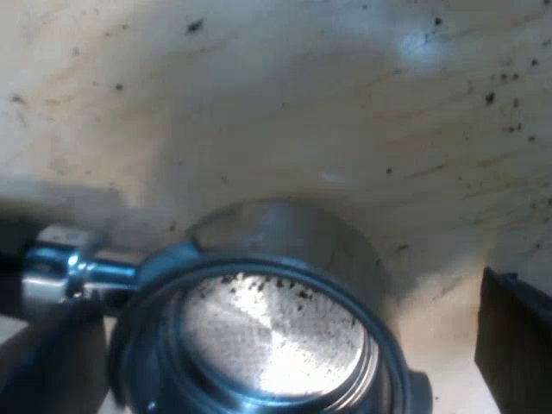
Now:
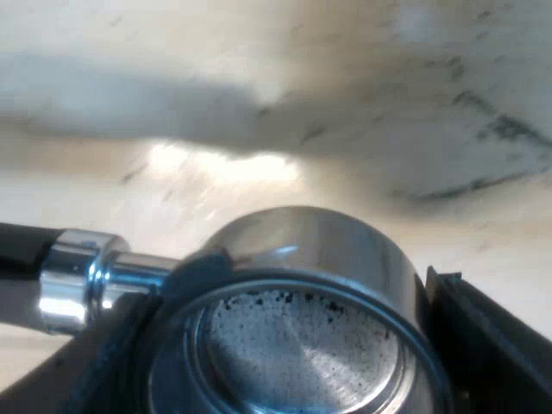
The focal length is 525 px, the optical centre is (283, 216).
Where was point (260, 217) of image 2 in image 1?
moved
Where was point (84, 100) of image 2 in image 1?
hidden
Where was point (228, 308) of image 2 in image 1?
moved
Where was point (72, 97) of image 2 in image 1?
hidden
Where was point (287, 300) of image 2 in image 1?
moved
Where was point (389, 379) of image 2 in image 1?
moved
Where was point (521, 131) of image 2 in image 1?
out of view
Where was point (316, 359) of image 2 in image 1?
moved
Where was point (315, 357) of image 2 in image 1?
moved
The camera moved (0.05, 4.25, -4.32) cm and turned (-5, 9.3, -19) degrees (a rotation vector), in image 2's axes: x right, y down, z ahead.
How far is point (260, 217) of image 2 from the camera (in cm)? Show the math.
In image 1: it moved, so can't triangulate
Estimated depth ≈ 11.4 cm
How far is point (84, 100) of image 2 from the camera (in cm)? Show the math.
In image 1: hidden, so can't triangulate
Estimated depth ≈ 19.0 cm
